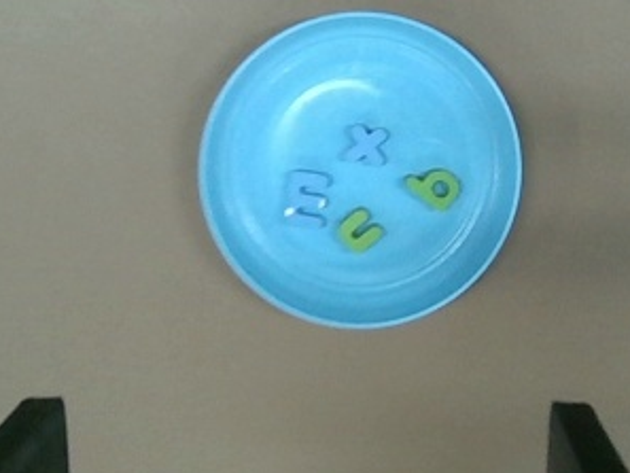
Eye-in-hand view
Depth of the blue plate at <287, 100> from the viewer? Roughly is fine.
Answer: Roughly 522mm from the viewpoint.
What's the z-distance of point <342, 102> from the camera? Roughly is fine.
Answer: Roughly 521mm from the viewpoint.
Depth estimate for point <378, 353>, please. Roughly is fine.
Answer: I'd say 568mm.
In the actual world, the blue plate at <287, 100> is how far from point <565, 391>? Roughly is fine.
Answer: Straight line: 275mm.
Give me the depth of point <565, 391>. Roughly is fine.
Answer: Looks like 571mm.
